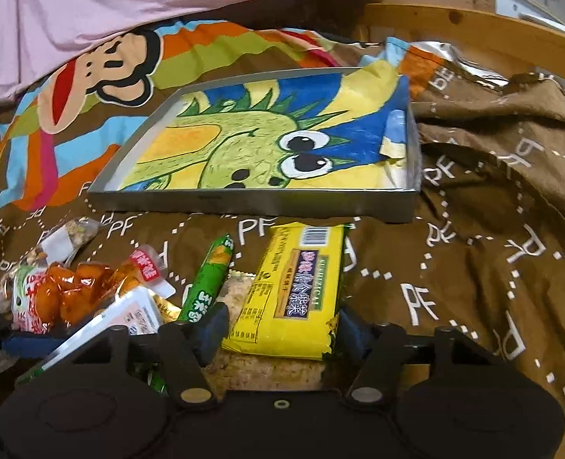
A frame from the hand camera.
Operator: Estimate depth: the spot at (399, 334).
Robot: 8.6 cm
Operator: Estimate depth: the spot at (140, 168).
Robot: 35.4 cm
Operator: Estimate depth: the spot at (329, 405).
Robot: 5.2 cm
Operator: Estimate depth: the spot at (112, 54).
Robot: 45.7 cm
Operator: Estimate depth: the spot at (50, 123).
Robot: 39.0 cm
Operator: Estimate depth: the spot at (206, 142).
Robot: 35.4 cm
